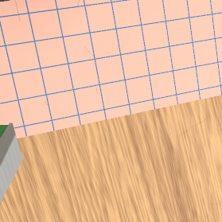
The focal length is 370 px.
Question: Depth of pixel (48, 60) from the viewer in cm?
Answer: 26 cm

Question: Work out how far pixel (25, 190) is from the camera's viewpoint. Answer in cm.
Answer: 28 cm

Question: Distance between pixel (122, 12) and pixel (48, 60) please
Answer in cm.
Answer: 6 cm

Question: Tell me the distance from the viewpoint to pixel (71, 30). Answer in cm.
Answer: 26 cm

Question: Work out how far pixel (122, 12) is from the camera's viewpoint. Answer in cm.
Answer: 26 cm

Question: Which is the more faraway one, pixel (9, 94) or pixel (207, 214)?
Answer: Pixel (207, 214)

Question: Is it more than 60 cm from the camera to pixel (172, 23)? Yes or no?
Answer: No

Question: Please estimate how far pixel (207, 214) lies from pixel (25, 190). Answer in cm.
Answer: 14 cm

